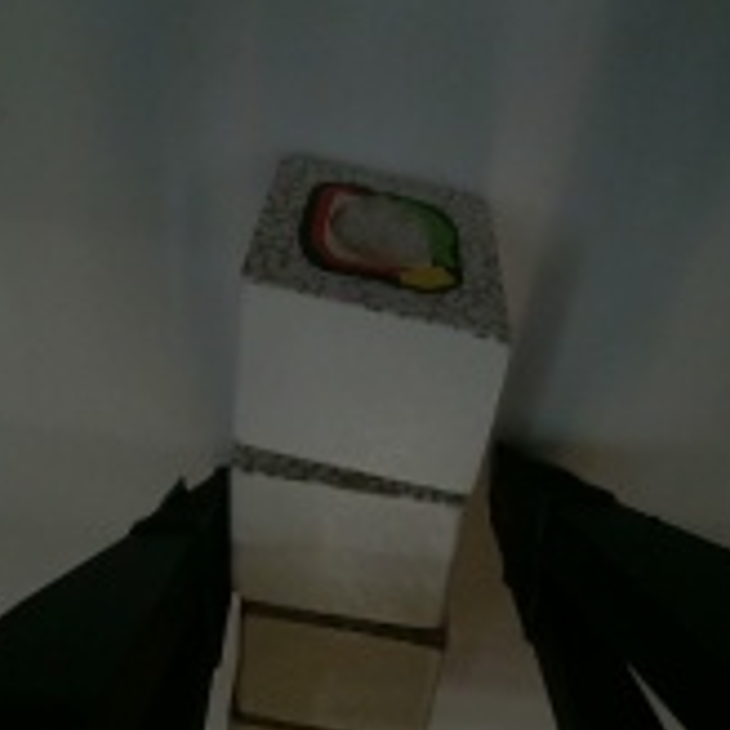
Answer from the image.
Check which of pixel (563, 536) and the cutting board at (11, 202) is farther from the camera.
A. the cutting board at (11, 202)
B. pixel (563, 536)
A
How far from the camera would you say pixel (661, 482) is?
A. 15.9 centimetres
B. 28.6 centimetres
A
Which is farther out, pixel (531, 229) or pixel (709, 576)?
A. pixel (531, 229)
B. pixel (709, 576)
A
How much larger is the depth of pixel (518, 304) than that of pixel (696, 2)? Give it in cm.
2.4 centimetres
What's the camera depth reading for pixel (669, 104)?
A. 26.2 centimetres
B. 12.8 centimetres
B
